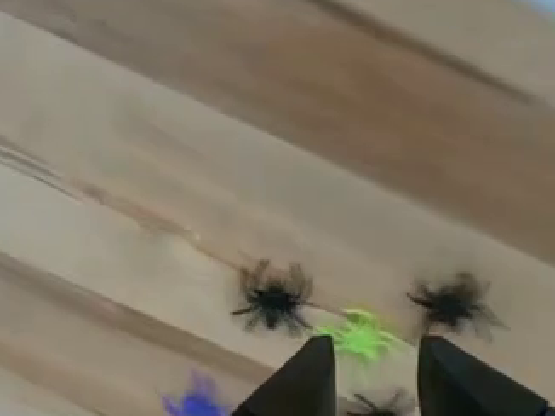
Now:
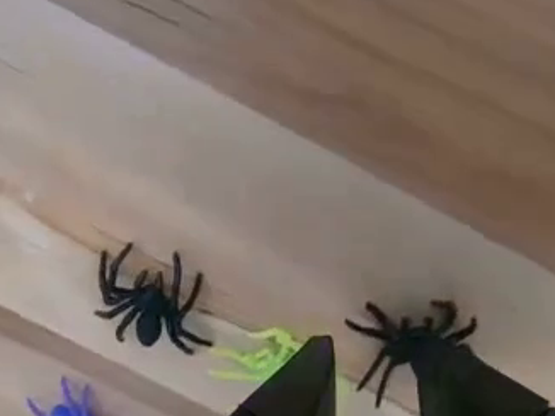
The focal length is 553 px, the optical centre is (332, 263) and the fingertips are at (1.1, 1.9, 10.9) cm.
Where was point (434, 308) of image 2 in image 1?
[459, 279]
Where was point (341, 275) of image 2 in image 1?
[399, 264]
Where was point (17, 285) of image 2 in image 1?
[173, 300]
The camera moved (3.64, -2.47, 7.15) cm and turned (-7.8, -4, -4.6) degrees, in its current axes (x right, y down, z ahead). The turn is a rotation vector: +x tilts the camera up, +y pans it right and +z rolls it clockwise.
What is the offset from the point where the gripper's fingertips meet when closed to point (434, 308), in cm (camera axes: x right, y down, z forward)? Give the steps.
Match in image 1: (459, 279)
Lens distortion: small
Corrected for the turn = (459, 279) rotated by (7.8, 4, 4.6) degrees = (502, 215)
Disparity in y = 215 - 308 = -93 px
Pixels from centre = 215 - 263 = -48 px
Depth = (focal length * move down - pixels from centre * move ahead) / disparity = (553 * (-2.47) - (-48) * 7.15) / (-93) = (-1365.91 - (-343.2)) / (-93) = -1022.71 / (-93) = 11.0 cm
Right of the camera = (x - centre x) * depth / focal length = (434 - 332) * 11.0 / 553 = 2.0 cm
Down from the camera = (y - centre y) * depth / focal length = (308 - 263) * 11.0 / 553 = 0.9 cm
From the fingertips = (right, down, depth) - fingertips = (2.0, 0.9, 11.0) - (1.1, 1.9, 10.9) = (0.9, -1.0, 0.1) cm
Would closing now pinch that exact spot? maybe
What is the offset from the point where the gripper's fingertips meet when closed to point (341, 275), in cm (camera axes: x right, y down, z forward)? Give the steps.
Match in image 1: (399, 264)
Lens distortion: small
Corrected for the turn = (399, 264) rotated by (7.8, 4, 4.6) degrees = (442, 195)
Disparity in x = 442 - 341 = 101 px
Pixels from centre = 442 - 332 = 110 px
Depth = (focal length * move right - pixels from centre * move ahead) / disparity = (553 * 3.64 - 110 * 7.15) / 101 = (2012.92 - 786.5) / 101 = 1226.42 / 101 = 12.1 cm
Right of the camera = (x - centre x) * depth / focal length = (341 - 332) * 12.1 / 553 = 0.2 cm
Down from the camera = (y - centre y) * depth / focal length = (275 - 263) * 12.1 / 553 = 0.3 cm
From the fingertips = (right, down, depth) - fingertips = (0.2, 0.3, 12.1) - (1.1, 1.9, 10.9) = (-0.9, -1.6, 1.2) cm
Would closing now pinch that exact spot? no
